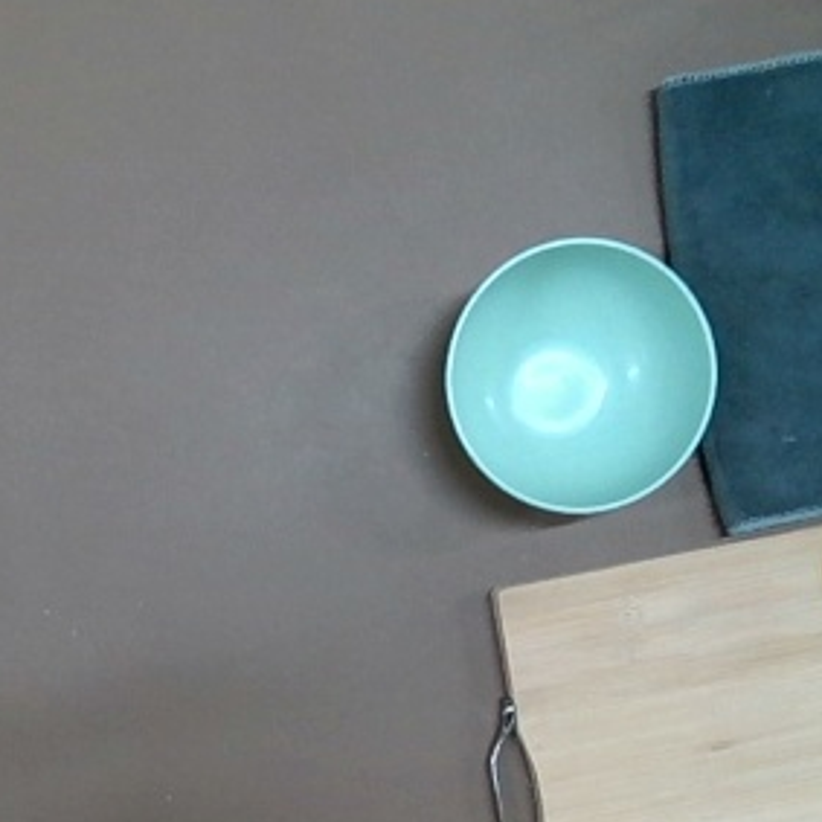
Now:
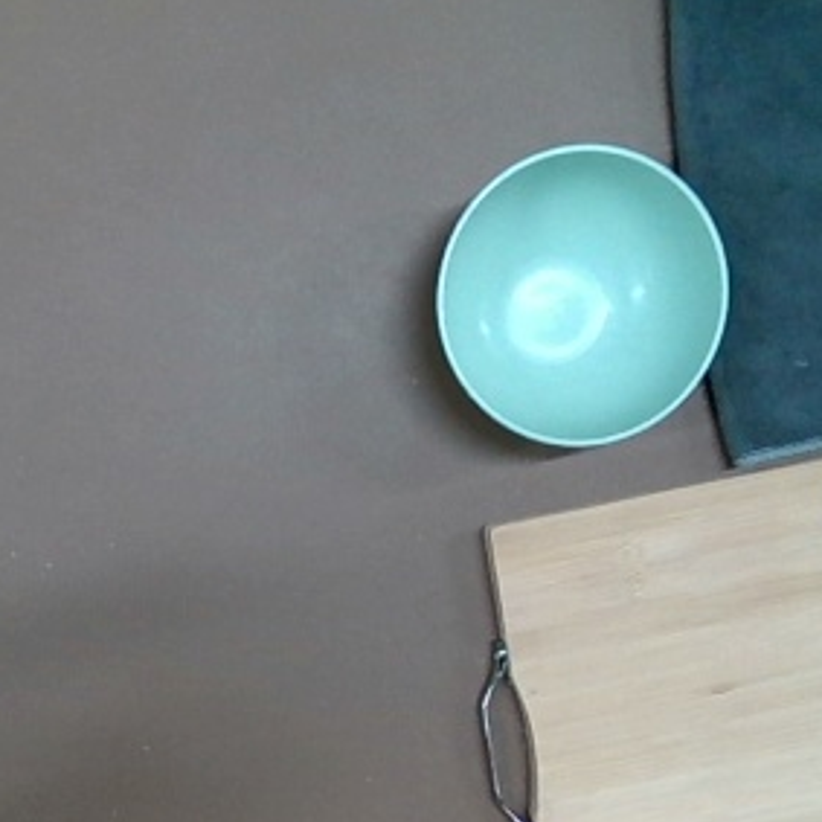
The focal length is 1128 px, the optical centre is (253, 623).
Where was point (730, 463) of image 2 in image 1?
[724, 531]
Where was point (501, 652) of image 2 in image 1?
[508, 708]
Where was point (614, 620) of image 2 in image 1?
[616, 678]
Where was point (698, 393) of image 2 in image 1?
[692, 465]
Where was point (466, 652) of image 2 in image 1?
[475, 709]
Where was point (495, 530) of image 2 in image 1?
[502, 592]
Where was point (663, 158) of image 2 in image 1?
[655, 250]
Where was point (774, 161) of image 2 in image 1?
[758, 253]
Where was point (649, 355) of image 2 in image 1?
[644, 430]
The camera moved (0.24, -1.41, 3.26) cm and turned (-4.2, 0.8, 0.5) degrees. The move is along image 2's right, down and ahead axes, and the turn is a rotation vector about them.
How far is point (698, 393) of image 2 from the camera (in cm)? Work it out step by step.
Match in image 1: (692, 465)
Lens distortion: small
Without the rotation = (692, 465) rotated by (4.2, -0.8, -0.5) degrees = (678, 377)
Parallax in x = 678 - 698 = -20 px
Pixels from centre = 678 - 253 = 425 px
Depth = (focal length · move right - pixels from centre · move ahead) / parallax = (1128 · 0.24 - 425 · 3.26) / (-20) = (270.72 - 1385.5) / (-20) = -1114.78 / (-20) = 55.7 cm
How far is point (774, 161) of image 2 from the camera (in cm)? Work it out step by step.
Match in image 1: (758, 253)
Lens distortion: small
Without the rotation = (758, 253) rotated by (4.2, -0.8, -0.5) degrees = (749, 157)
Parallax in x = 749 - 774 = -25 px
Pixels from centre = 749 - 253 = 496 px
Depth = (focal length · move right - pixels from centre · move ahead) / parallax = (1128 · 0.24 - 496 · 3.26) / (-25) = (270.72 - 1616.96) / (-25) = -1346.24 / (-25) = 53.8 cm
